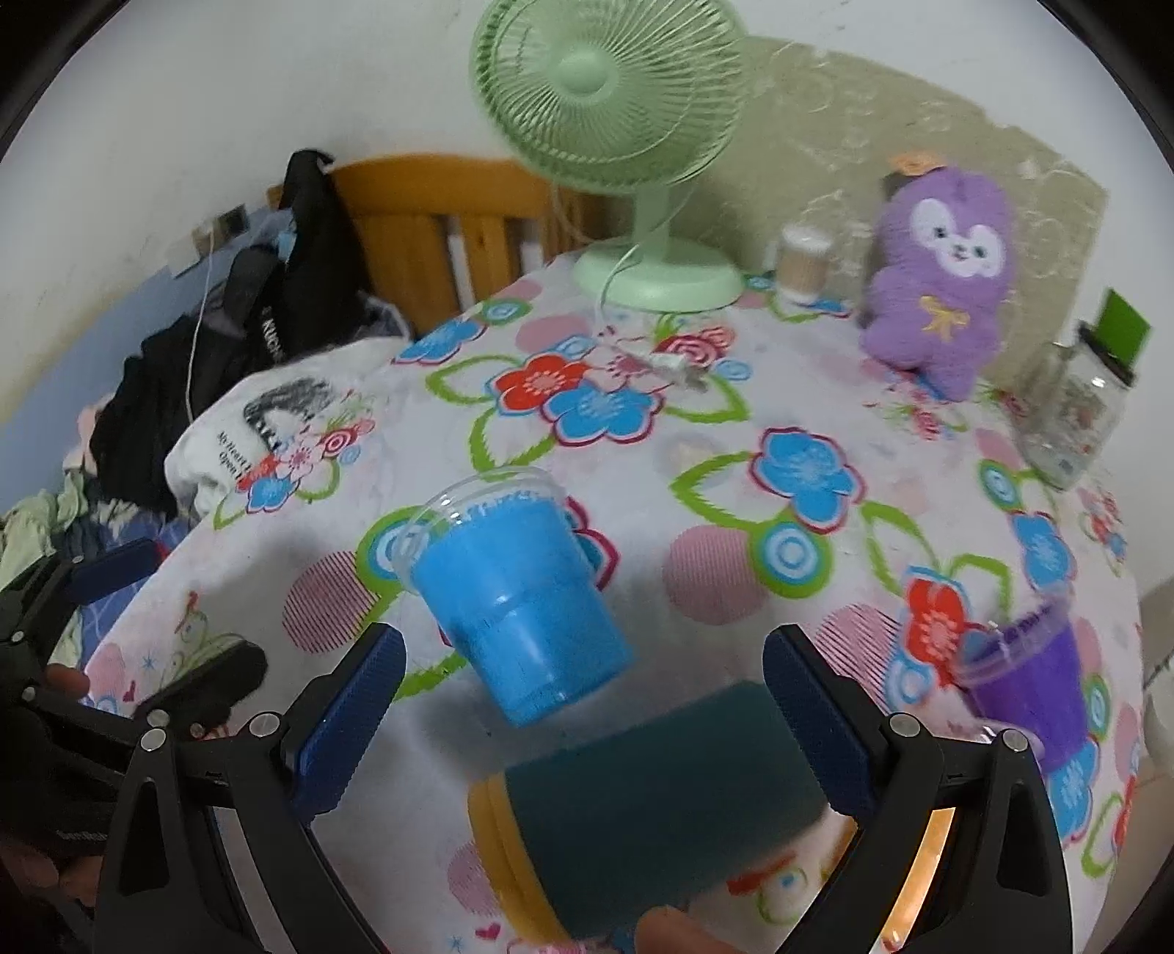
estimated width of the blue cup at (514, 595)	6.1 centimetres
depth at the blue cup at (514, 595)	14.3 centimetres
